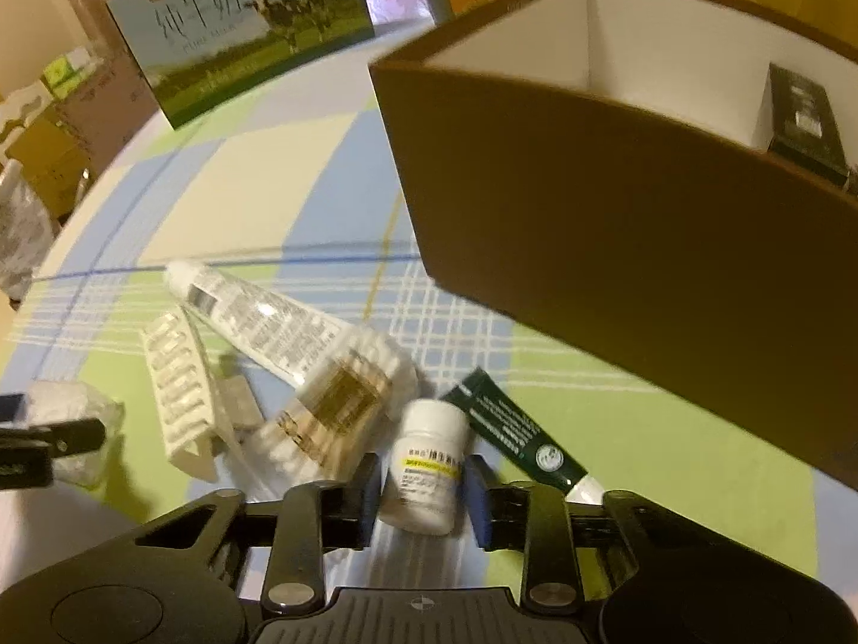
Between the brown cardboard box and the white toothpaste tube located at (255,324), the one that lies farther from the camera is the white toothpaste tube.
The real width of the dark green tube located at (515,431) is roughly 18 millimeters.
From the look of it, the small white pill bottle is 151 millimeters from the camera.
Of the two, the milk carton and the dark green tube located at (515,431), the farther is the milk carton.
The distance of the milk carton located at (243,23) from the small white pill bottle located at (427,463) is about 494 millimeters.
